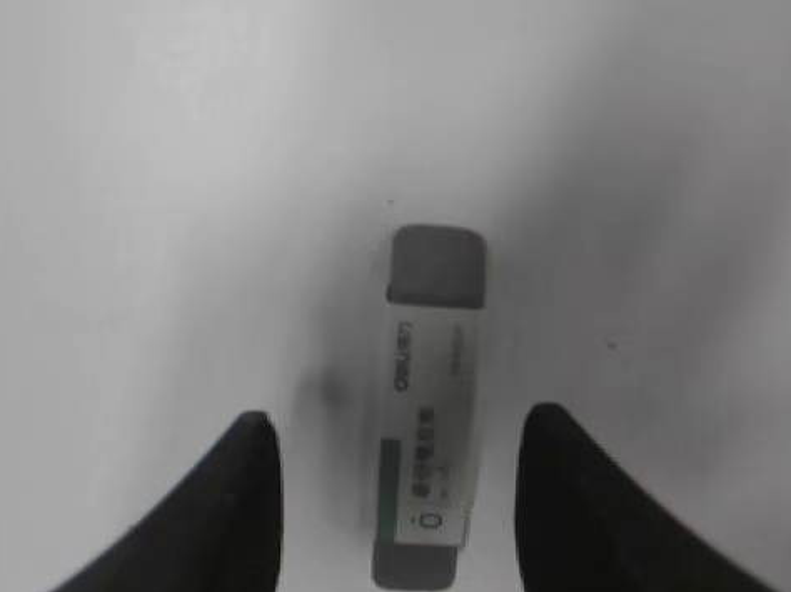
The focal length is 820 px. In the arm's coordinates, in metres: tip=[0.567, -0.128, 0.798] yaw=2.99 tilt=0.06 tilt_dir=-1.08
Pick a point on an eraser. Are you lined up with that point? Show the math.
Eraser: pixel (428, 409)
Going straight down, the gripper lands at: (404, 429)
Error right in the picture ≈ 0.004 m
Error up in the picture ≈ 0.004 m
Picture right, in the arm's axes = (cos(yaw), sin(yaw)) = (cos(2.99), sin(2.99)) = (-0.989, 0.151)
Picture up, in the arm's axes = (-sin(yaw), cos(yaw)) = (-0.151, -0.989)
Move = error right × picture right + error up × picture up = 0.004 × (-0.989, 0.151) + 0.004 × (-0.151, -0.989) = (-0.005, -0.003) m
New position = tip + move = (0.567, -0.128) + (-0.005, -0.003) = (0.562, -0.131) m
Distance to move = √((-0.005)² + (-0.003)²) = 0.006 m
Lined up (within 0.02 m)? 0.006 < 0.02, so yes
